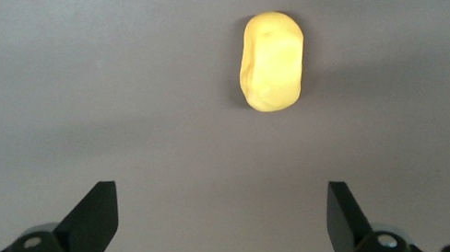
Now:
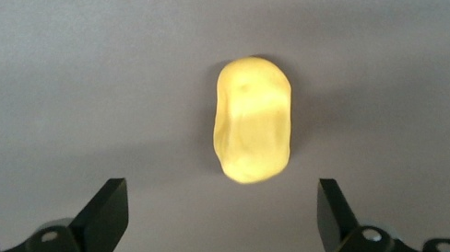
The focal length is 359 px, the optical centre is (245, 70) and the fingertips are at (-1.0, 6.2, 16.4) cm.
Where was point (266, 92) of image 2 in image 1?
[284, 38]
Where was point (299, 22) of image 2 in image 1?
out of view
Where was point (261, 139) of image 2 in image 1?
[278, 75]
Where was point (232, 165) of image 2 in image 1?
[255, 96]
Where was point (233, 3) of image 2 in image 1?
out of view
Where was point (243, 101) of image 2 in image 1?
[266, 45]
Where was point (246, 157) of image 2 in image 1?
[266, 90]
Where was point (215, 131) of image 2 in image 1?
[241, 69]
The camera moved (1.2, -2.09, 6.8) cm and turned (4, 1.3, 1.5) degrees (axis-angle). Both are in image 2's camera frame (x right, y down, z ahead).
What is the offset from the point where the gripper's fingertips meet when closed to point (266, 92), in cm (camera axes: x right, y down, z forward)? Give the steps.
In image 1: (284, 38)
Lens distortion: small
Without the rotation = (284, 38) rotated by (-4, -1.3, -1.5) degrees = (275, 62)
Disparity in y = 62 − 92 = -30 px
Pixels from centre = 62 − 70 = -8 px
Depth = (focal length × move down − pixels from centre × move ahead) ÷ disparity = (359 × (-2.09) − (-8) × 6.8) ÷ (-30) = (-750.31 − (-54.4)) ÷ (-30) = -695.91 ÷ (-30) = 23.2 cm
Right of the camera = (x − centre x) × depth ÷ focal length = (266 − 245) × 23.2 ÷ 359 = 1.4 cm
Down from the camera = (y − centre y) × depth ÷ focal length = (92 − 70) × 23.2 ÷ 359 = 1.4 cm
Offset = (right, down, depth) − fingertips = (1.4, 1.4, 23.2) − (-1.0, 6.2, 16.4) = (2.4, -4.8, 6.8) cm
Would closing now pinch that exact spot? no
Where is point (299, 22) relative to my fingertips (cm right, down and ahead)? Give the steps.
In image 1: out of view, so can't triangulate
Estimated depth ≈ 27.8 cm
Right of the camera = (x − centre x) × depth ÷ focal length = (299 − 245) × 27.8 ÷ 359 = 4.2 cm
Down from the camera = (y − centre y) × depth ÷ focal length = (22 − 70) × 27.8 ÷ 359 = -3.7 cm
Offset = (right, down, depth) − fingertips = (4.2, -3.7, 27.8) − (-1.0, 6.2, 16.4) = (5.2, -9.9, 11.4) cm
Would closing now pinch that exact spot? no
